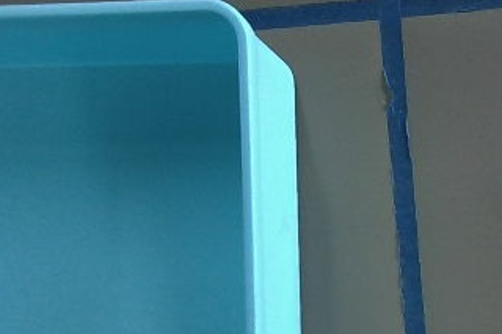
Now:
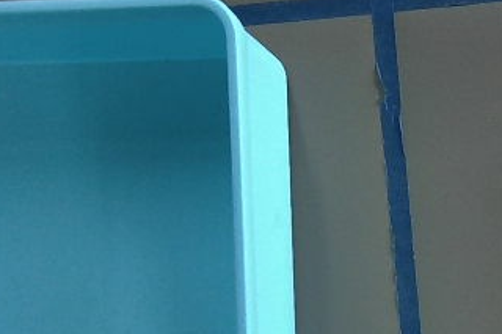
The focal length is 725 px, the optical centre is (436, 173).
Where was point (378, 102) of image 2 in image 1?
[385, 107]
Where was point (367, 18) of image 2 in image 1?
[375, 23]
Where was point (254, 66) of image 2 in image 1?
[264, 70]
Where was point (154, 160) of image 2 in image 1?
[162, 163]
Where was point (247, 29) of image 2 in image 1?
[257, 33]
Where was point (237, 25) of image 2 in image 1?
[248, 30]
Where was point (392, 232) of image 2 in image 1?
[398, 236]
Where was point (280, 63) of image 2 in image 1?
[288, 67]
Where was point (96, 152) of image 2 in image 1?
[104, 155]
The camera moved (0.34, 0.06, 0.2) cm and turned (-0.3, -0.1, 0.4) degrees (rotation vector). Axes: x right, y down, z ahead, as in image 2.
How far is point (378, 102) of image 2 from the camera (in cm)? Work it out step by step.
In image 1: (385, 107)
Lens distortion: small
With the camera's turn undone = (385, 107) rotated by (0.3, 0.1, -0.4) degrees = (386, 104)
Parallax in x = 386 - 378 = 8 px, too small to triangulate
Depth by eye: about 34.4 cm
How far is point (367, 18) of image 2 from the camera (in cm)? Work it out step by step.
In image 1: (375, 23)
Lens distortion: small
With the camera's turn undone = (375, 23) rotated by (0.3, 0.1, -0.4) degrees = (375, 19)
Parallax in x = 375 - 367 = 8 px, too small to triangulate
Depth by eye: about 34.2 cm
